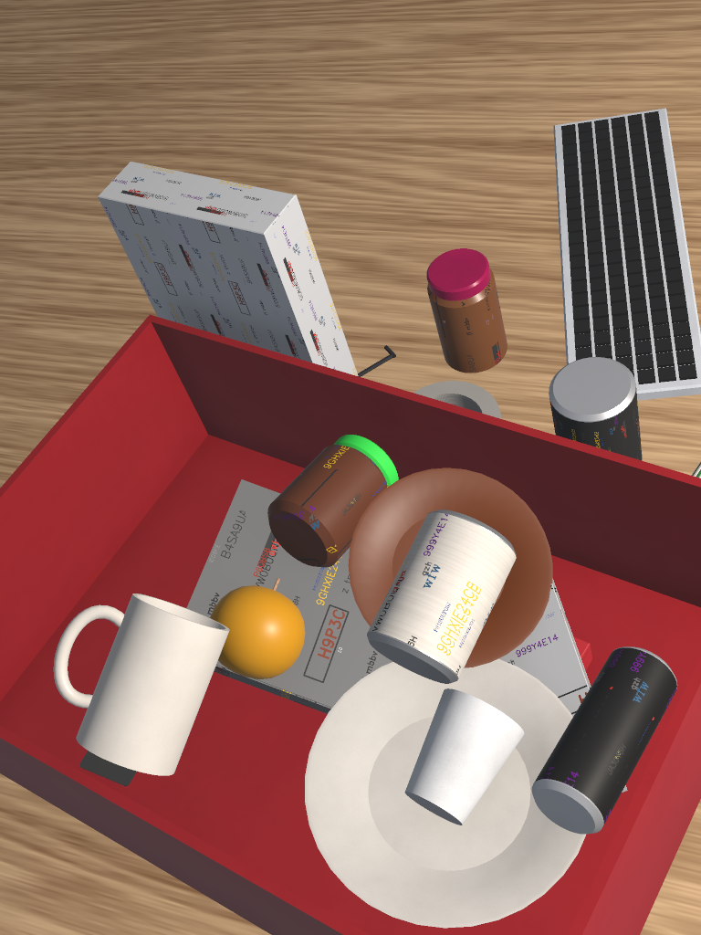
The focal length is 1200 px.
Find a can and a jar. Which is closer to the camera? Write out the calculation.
Can: pixel (604, 740), depth: about 81.8 cm
Jar: pixel (329, 499), depth: about 95.9 cm
Compare the depths: 81.8 < 95.9
Closer to the camera: can
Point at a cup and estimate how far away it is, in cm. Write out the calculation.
Pixel: (461, 755)
Opposite edges: (428, 810), (488, 703)
Span in the image = sqrt((488 - 428)^2 + (810 - 703)^2) = 123 px
Real span: about 8.8 cm
Distance from the camera = focal length * real span / span in the image = 1200 * 8.8 / 123 = 85.9 cm
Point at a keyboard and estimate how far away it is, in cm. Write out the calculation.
Pixel: (626, 252)
Opposite edges: (561, 263), (687, 250)
Span in the image = sqrt((687 - 561)^2 + (263 - 250)^2) = 127 px
Real span: about 12.9 cm
Distance from the camera = focal length * real span / span in the image = 1200 * 12.9 / 127 = 121.9 cm
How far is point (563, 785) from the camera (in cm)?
79.7
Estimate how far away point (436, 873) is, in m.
0.85
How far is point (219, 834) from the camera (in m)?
0.97
